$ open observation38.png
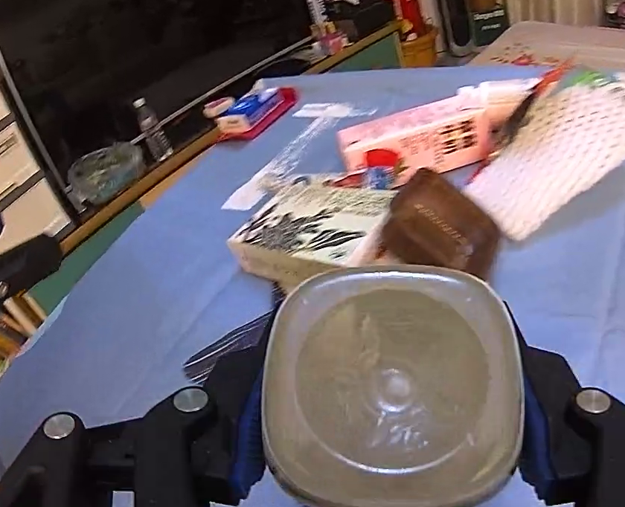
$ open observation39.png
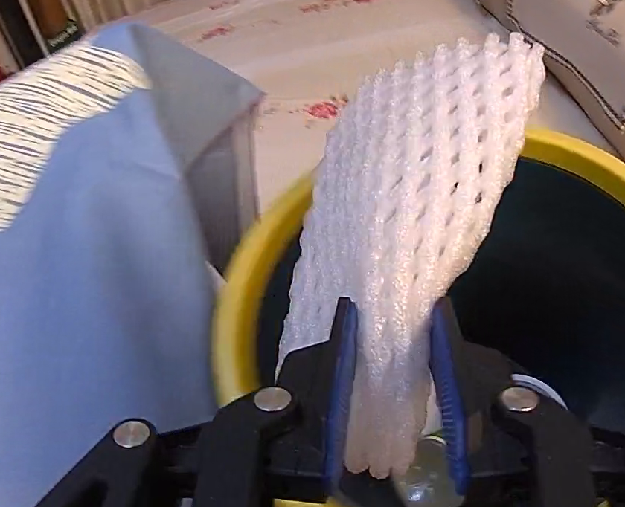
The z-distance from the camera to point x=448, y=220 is 4.8 in.
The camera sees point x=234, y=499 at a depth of 2.3 in.
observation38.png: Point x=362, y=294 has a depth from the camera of 3.8 in.
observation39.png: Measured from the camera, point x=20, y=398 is 6.1 in away.
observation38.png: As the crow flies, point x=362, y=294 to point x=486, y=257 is 7.2 in.
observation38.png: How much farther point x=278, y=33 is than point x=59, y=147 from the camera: 21.7 in.
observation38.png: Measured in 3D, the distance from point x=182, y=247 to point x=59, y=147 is 52.3 in.
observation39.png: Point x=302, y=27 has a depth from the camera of 55.9 in.
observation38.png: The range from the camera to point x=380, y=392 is 3.4 in.
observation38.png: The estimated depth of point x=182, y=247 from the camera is 16.4 in.
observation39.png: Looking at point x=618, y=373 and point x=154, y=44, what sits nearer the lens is point x=618, y=373.
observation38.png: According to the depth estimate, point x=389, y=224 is 10.4 in from the camera.
